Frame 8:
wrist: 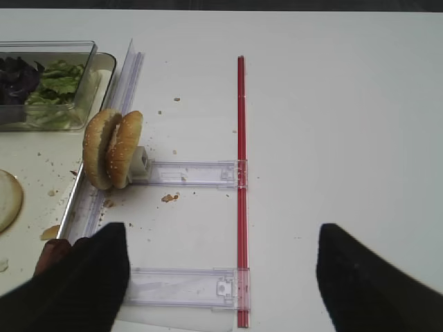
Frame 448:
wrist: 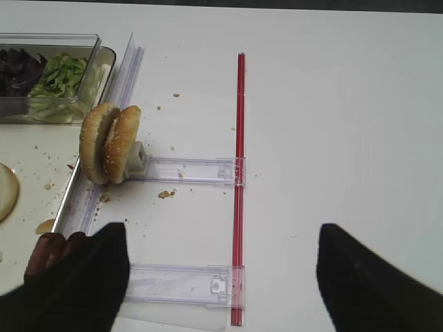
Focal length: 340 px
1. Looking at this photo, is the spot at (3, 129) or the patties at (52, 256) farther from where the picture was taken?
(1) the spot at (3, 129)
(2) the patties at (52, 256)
(1) the spot at (3, 129)
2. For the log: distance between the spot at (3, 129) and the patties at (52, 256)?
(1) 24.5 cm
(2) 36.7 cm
(1) 24.5 cm
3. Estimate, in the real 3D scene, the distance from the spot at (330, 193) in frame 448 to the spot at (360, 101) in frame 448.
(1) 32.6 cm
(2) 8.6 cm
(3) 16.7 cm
(3) 16.7 cm
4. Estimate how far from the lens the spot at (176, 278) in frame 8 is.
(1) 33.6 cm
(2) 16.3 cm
(1) 33.6 cm
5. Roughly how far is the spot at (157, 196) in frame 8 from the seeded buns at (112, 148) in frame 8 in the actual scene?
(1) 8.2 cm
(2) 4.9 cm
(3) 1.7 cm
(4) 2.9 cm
(1) 8.2 cm
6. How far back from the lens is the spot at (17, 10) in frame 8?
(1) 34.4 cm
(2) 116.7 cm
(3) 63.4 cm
(3) 63.4 cm
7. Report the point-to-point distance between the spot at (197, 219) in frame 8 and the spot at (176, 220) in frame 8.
2.3 cm
